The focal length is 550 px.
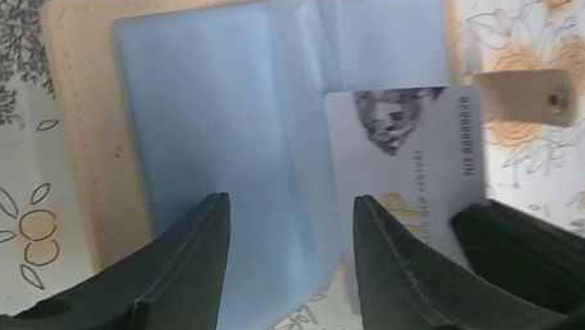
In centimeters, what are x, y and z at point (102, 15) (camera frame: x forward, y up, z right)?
(14.3, 4.0, -5.0)

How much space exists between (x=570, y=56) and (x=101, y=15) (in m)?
0.21

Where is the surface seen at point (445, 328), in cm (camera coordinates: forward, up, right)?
(6.2, -1.8, 1.7)

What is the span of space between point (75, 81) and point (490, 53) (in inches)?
6.58

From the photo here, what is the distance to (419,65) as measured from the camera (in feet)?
0.65

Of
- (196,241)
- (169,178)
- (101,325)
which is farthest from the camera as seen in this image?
(169,178)

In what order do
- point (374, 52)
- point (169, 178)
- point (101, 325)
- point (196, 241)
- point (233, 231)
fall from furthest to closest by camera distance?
point (374, 52) → point (233, 231) → point (169, 178) → point (196, 241) → point (101, 325)

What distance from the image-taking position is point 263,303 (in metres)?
0.17

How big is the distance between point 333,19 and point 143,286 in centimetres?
12.4

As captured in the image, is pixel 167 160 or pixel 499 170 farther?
pixel 499 170

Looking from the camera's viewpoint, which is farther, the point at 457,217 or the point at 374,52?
the point at 374,52

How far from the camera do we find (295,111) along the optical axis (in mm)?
176

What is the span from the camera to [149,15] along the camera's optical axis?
0.15 meters

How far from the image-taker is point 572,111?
20.6 cm

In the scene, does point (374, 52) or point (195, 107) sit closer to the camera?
point (195, 107)

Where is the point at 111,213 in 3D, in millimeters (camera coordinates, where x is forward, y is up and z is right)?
(143, -13, -47)

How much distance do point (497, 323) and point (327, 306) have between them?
0.14 meters

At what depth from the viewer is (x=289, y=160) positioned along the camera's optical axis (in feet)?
0.58

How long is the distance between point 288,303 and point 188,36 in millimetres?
90

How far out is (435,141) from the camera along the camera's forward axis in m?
0.17

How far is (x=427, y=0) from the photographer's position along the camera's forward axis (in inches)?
7.69

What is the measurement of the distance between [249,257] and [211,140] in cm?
4.0

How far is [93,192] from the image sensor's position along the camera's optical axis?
0.14 metres
